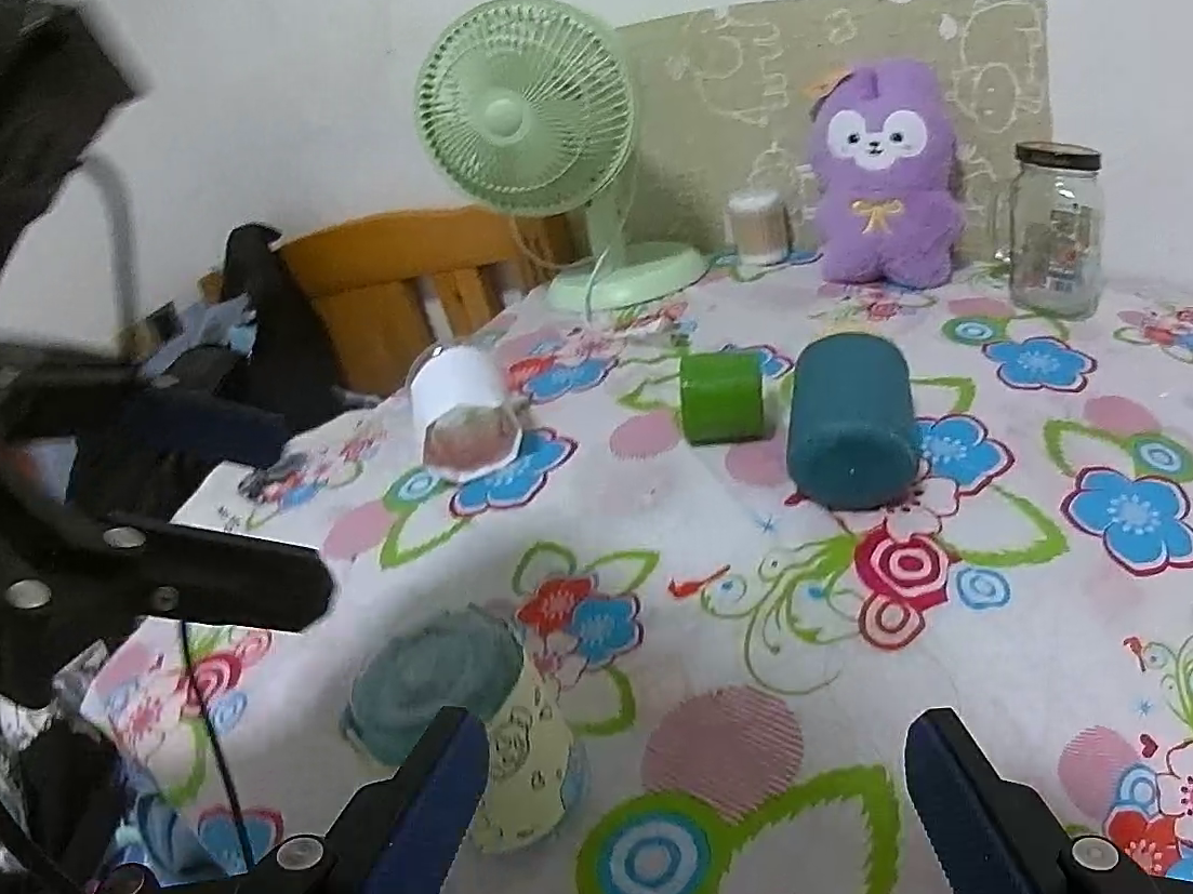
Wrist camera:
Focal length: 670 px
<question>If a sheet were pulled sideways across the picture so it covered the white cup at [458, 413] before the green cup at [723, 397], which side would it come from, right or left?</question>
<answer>Left.</answer>
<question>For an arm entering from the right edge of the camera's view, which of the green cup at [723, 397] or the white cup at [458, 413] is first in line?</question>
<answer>The green cup.</answer>
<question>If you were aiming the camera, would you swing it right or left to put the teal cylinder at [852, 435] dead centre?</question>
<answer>Right.</answer>
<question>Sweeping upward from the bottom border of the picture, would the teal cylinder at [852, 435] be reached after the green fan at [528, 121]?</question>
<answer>No.</answer>
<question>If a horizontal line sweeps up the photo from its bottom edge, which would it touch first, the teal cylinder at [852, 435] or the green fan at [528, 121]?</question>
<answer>The teal cylinder.</answer>
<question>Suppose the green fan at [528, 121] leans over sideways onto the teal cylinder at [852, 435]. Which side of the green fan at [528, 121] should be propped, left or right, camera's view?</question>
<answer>Right.</answer>
